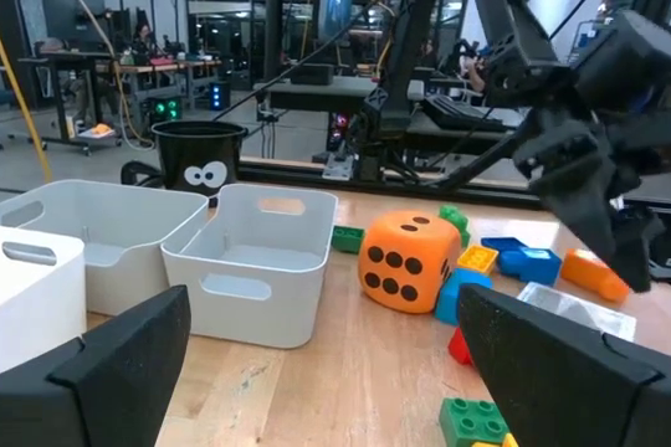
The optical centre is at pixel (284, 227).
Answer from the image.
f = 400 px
Measured from the camera, what are the coordinates of the orange die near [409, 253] along x forward, y left, z up? Please use cm.
Answer:
(37.6, -11.7, -2.5)
